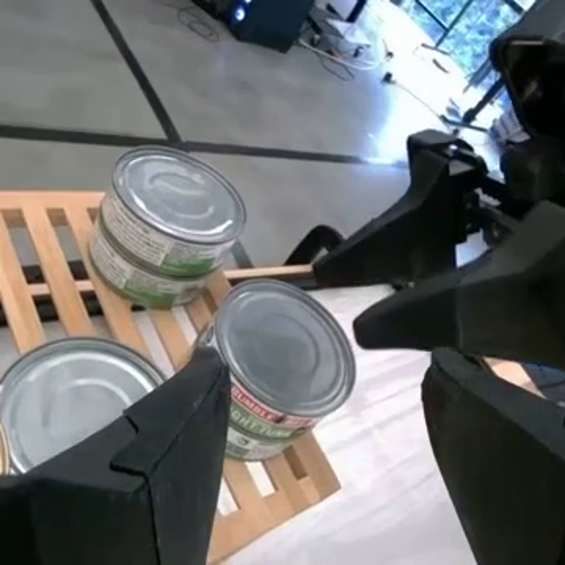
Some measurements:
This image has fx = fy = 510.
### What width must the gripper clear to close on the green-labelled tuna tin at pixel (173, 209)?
8.1cm.

